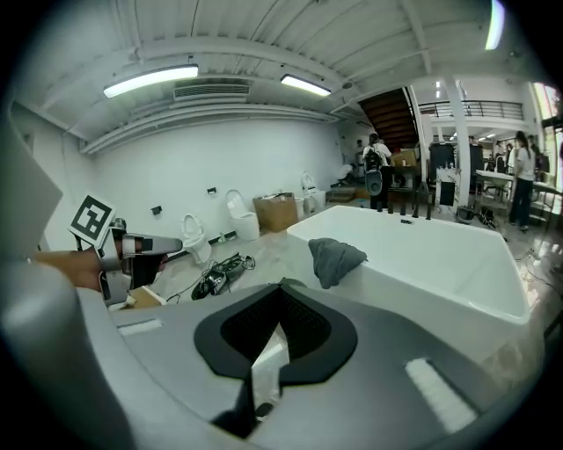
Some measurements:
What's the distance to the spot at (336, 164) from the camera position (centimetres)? 420.6
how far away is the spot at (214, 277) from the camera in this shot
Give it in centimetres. 131.6
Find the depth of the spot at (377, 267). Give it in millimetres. 471
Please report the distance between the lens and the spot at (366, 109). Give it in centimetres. 264.8
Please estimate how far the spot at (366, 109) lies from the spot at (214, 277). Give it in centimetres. 497.8
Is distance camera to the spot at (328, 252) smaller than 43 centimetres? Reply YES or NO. NO.
